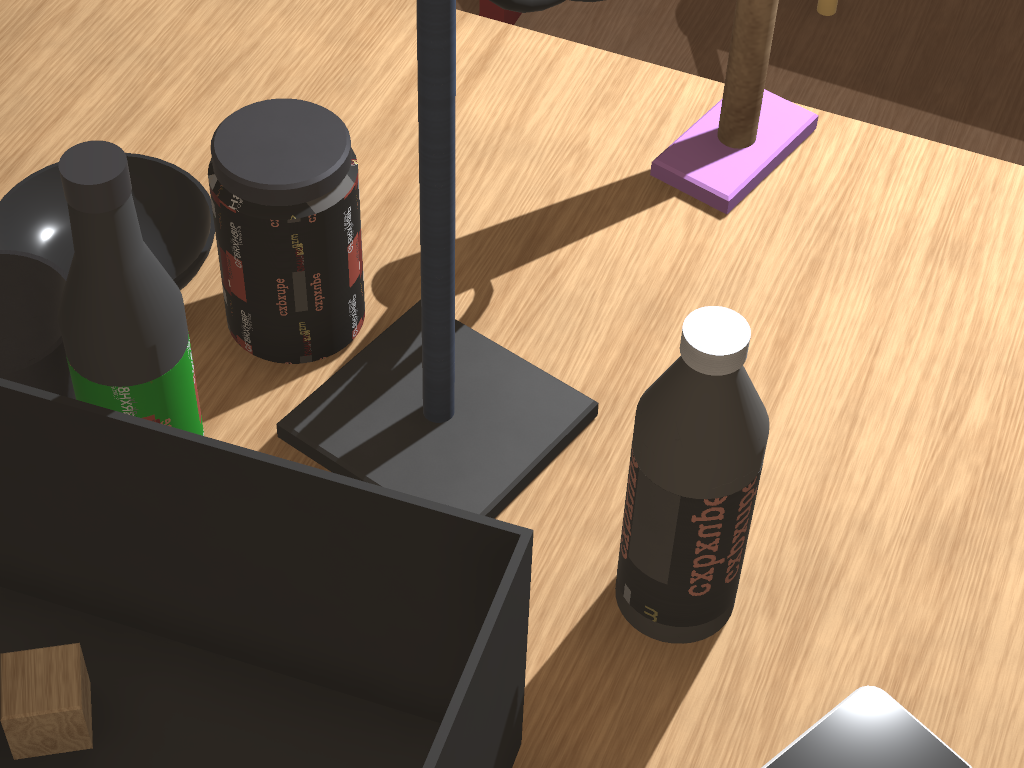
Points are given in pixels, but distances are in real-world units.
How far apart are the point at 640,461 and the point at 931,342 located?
29.9 cm

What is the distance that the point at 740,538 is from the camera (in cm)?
87.2

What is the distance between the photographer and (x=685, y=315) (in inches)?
42.36

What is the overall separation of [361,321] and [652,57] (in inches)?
62.33

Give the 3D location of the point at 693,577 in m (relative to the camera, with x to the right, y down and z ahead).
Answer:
(0.088, 0.094, 0.878)

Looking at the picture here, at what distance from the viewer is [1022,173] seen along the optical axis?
1.169m

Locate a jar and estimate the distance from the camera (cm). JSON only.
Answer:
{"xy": [288, 230], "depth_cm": 95.7}

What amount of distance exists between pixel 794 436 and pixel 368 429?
0.238 m

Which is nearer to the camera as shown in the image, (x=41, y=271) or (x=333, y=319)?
(x=41, y=271)

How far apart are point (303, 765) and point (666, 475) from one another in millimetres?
223

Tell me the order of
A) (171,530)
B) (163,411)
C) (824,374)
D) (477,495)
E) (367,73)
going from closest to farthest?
(171,530) → (163,411) → (477,495) → (824,374) → (367,73)

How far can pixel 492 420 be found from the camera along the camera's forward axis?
0.997 m

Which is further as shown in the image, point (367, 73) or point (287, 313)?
point (367, 73)

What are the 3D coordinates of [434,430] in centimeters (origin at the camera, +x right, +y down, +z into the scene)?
(-4.2, 2.5, 99.1)

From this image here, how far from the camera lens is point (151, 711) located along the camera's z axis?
34.74 inches

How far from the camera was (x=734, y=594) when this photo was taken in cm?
91.6

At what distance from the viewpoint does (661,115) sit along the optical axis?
119.9 centimetres

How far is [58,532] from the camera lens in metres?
0.872
